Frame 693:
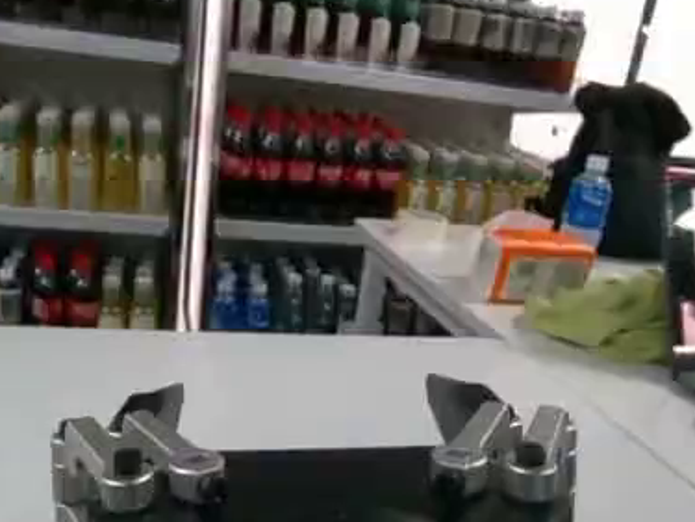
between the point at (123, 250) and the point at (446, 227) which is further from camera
the point at (123, 250)
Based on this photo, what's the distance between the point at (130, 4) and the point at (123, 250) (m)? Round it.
0.6 metres
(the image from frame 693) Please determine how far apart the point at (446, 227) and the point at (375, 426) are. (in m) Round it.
0.7 metres
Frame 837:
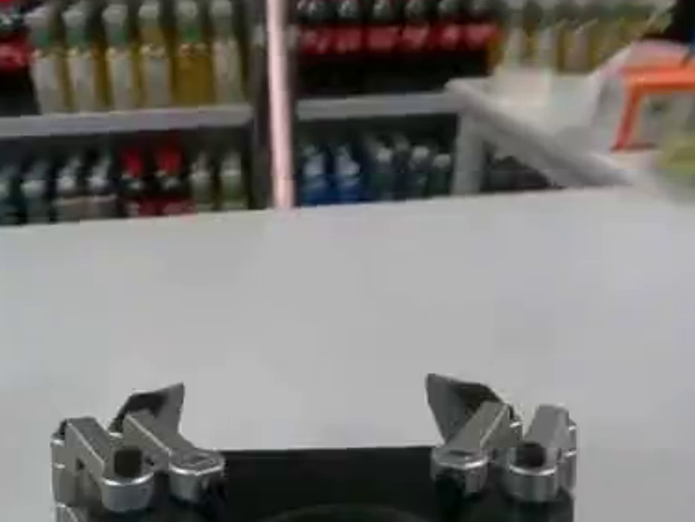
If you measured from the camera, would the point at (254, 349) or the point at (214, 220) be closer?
the point at (254, 349)
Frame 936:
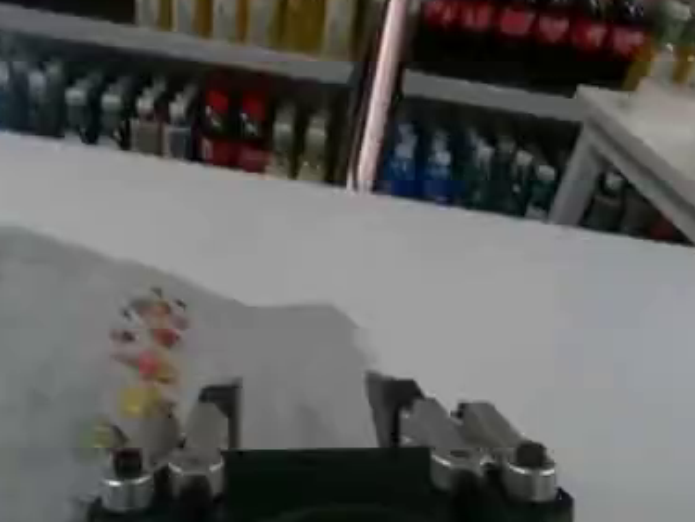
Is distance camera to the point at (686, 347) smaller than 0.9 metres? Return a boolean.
true
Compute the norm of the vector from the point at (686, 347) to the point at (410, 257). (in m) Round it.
0.2 metres
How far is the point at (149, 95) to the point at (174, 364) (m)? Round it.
1.1 metres
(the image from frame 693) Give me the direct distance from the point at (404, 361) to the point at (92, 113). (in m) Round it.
1.0 metres
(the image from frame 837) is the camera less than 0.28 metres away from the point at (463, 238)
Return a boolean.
false
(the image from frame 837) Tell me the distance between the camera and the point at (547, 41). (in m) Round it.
1.4 metres
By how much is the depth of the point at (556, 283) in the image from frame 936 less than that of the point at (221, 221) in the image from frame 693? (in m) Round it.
0.9 metres
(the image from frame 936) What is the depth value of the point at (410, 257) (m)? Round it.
0.4 metres
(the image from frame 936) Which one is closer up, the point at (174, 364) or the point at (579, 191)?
the point at (174, 364)
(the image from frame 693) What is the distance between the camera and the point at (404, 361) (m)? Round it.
0.6 metres
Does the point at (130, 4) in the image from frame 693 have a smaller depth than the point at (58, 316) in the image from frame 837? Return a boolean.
false
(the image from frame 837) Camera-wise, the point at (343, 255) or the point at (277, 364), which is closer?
the point at (277, 364)
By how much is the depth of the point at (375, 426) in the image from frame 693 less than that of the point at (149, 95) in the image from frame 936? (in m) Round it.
0.8 metres
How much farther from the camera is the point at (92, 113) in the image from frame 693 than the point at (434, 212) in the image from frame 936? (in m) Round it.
0.8 metres
